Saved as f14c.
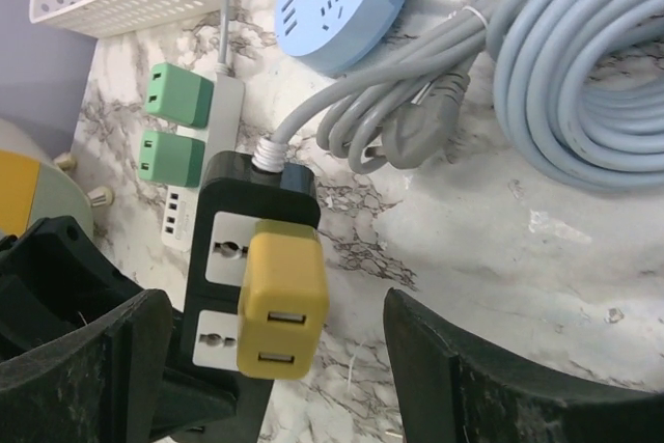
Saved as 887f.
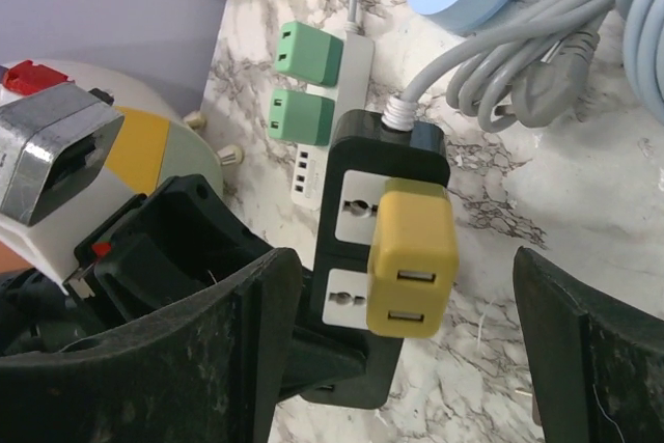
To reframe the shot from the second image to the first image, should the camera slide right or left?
right
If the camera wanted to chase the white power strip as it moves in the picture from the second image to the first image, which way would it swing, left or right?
left
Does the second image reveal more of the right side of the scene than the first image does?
no
